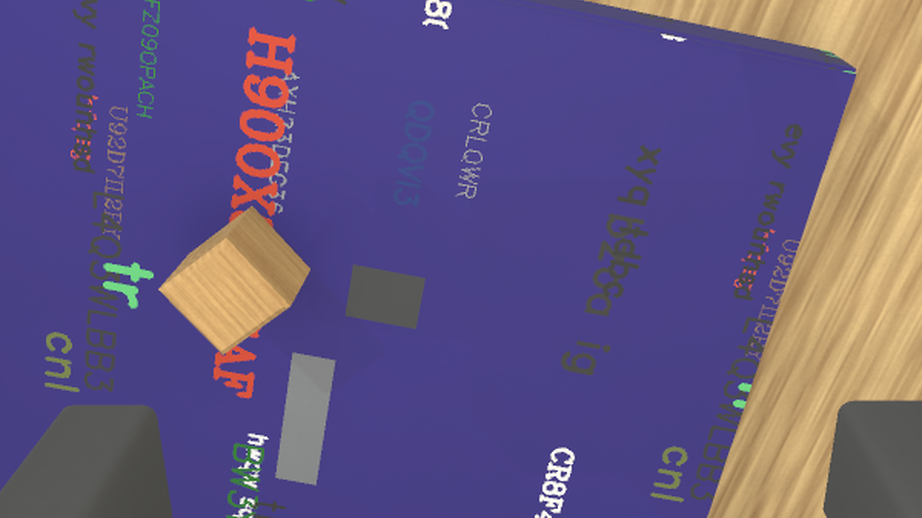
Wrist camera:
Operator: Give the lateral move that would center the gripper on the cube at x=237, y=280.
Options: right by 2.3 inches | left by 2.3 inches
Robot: left by 2.3 inches
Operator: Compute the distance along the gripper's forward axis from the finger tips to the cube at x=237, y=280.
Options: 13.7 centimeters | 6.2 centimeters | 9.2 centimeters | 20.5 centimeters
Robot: 9.2 centimeters
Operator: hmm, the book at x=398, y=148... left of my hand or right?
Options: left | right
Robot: left
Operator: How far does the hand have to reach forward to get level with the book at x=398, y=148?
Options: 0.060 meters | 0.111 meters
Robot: 0.111 meters
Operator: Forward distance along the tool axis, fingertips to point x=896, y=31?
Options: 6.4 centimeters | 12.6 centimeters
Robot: 12.6 centimeters
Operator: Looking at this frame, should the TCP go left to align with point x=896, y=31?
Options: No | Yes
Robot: No
